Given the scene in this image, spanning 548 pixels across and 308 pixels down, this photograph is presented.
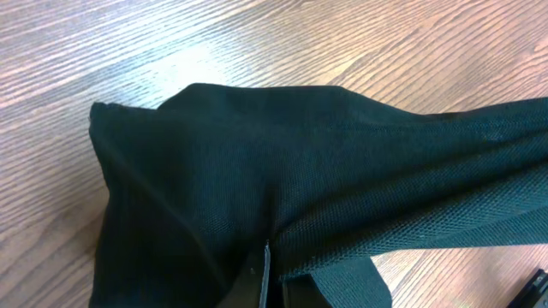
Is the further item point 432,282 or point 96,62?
point 432,282

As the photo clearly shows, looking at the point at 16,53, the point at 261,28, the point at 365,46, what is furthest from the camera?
the point at 365,46

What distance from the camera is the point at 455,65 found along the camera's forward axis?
0.405 meters

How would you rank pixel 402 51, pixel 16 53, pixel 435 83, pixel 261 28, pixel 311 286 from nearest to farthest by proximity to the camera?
pixel 311 286
pixel 16 53
pixel 261 28
pixel 402 51
pixel 435 83

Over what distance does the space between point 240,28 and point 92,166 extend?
18.9cm

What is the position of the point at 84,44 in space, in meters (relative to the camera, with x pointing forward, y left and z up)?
(0.232, 0.161, 0.093)

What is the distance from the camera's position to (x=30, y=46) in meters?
0.219

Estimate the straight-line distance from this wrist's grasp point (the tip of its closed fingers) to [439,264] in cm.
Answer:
41.5

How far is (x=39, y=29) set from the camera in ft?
0.725

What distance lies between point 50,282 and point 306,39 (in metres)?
0.334

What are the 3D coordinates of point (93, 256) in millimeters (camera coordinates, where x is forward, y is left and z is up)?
(240, 158, -88)

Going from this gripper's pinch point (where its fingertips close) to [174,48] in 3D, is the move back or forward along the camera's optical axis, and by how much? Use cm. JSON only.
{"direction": "forward", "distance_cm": 16.4}

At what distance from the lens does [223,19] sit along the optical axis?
276mm

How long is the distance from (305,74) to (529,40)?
443mm

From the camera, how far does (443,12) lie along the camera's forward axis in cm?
39.2

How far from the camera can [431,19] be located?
1.256ft

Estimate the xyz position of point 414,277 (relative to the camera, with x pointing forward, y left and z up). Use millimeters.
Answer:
(388, -197, -173)

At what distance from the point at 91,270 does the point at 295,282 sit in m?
0.251

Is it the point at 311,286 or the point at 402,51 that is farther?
the point at 402,51

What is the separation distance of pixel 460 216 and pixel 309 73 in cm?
26.1

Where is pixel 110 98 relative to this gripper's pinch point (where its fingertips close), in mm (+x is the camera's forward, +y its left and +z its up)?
(146, 143, 82)

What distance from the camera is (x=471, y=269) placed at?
1.422 feet

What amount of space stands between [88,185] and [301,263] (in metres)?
0.234

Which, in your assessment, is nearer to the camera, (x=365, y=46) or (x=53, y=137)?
(x=53, y=137)

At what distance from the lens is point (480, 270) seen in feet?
1.449

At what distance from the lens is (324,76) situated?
12.64 inches

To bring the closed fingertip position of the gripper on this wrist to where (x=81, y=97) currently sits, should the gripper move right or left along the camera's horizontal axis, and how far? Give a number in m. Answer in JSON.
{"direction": "left", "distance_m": 0.162}
